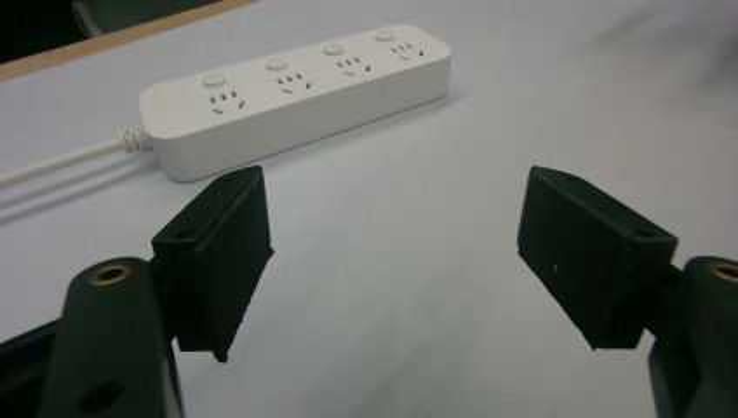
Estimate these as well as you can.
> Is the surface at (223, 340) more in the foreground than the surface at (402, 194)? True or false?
True
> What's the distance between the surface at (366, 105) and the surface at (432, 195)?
About 8.1 centimetres.
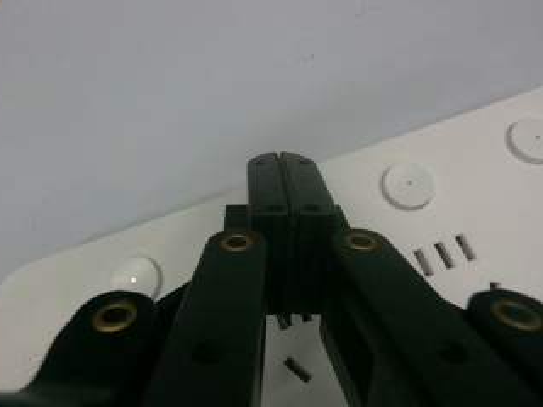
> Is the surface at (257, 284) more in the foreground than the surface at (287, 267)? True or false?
True
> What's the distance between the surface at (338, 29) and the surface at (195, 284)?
About 15.7 centimetres.
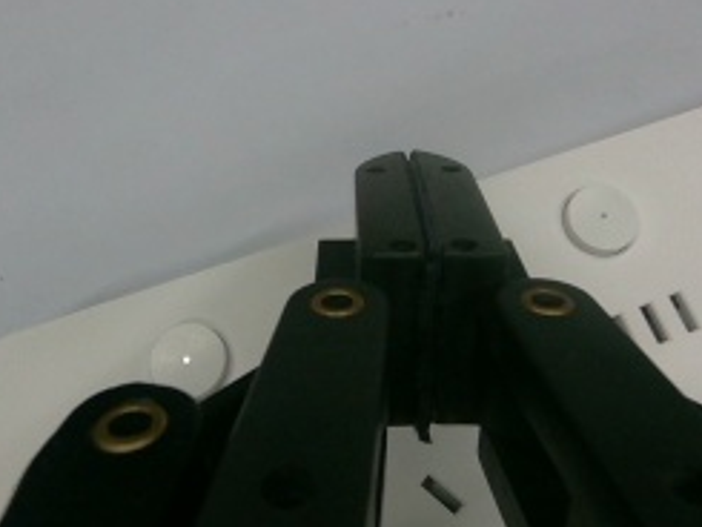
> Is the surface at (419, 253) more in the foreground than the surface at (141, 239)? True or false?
True
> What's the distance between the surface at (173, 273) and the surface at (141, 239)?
About 1.3 centimetres.
